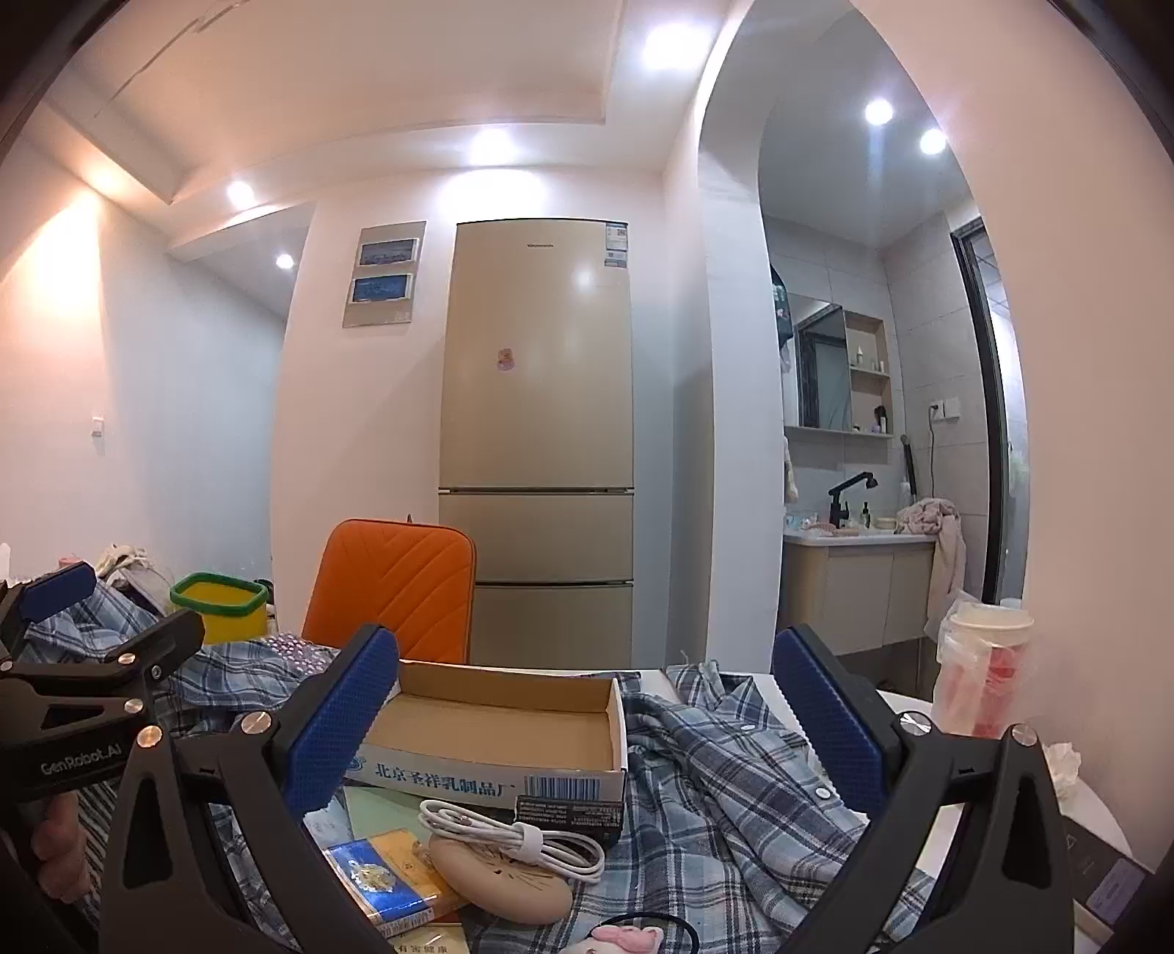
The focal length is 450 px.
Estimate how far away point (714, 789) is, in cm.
26.4
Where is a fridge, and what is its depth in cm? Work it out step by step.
Position in the image: (536, 405)
Endpoints: (440, 443), (632, 443)
Apparent size = 632 - 440 = 192 px
Actual size ≈ 51.7 cm
Distance from the camera = focal length · actual size / apparent size = 450 · 51.7 / 192 = 121.2 cm
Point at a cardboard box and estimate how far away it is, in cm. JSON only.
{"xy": [536, 746], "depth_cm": 35.8}
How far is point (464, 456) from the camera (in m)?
1.172
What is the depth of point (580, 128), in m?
1.447
